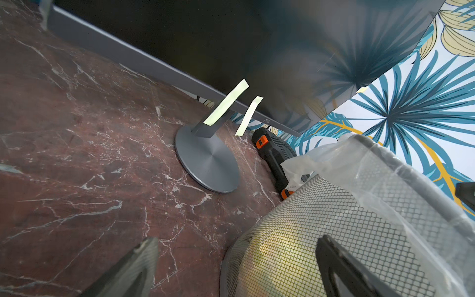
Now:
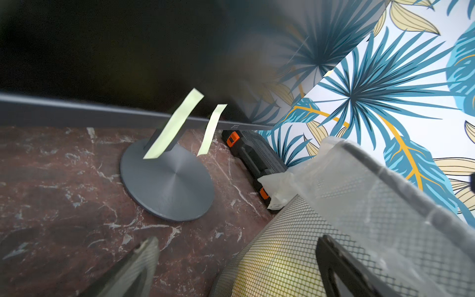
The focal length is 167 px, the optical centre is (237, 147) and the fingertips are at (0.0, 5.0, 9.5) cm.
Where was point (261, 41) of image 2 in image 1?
[300, 57]
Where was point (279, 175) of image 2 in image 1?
[298, 158]
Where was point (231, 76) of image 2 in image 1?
[268, 85]
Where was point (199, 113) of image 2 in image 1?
[243, 99]
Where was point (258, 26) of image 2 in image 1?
[299, 44]
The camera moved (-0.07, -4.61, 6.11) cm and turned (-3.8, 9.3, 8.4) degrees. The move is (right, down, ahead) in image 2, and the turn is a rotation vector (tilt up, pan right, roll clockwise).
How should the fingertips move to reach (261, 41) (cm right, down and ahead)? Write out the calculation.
Same point in image 1: (300, 57)
Lens distortion: small
Corrected for the turn = (300, 57) rotated by (3.8, -9.3, -8.4) degrees = (258, 40)
Disparity in x = 258 - 261 = -3 px, too small to triangulate
Depth by eye ≈ 15.3 cm
Right of the camera ≈ 2.2 cm
Down from the camera ≈ -9.2 cm
From the fingertips = (right, down, depth) - fingertips = (2.2, -9.2, 15.3) - (0.0, 5.0, 9.5) = (2.2, -14.2, 5.8) cm
Between the fingers? no
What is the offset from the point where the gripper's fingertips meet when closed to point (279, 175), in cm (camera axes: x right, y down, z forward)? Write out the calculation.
Same point in image 1: (298, 158)
Lens distortion: small
Corrected for the turn = (298, 158) rotated by (3.8, -9.3, -8.4) degrees = (269, 140)
Disparity in y = 140 - 175 = -35 px
Pixels from centre = 140 - 147 = -7 px
Depth = (focal length × move down - pixels from centre × move ahead) / disparity = (167 × (-4.61) - (-7) × 6.11) / (-35) = (-769.87 - (-42.77)) / (-35) = -727.1 / (-35) = 20.8 cm
Right of the camera ≈ 5.3 cm
Down from the camera ≈ 3.3 cm
From the fingertips = (right, down, depth) - fingertips = (5.3, 3.3, 20.8) - (0.0, 5.0, 9.5) = (5.3, -1.7, 11.3) cm
Between the fingers? no
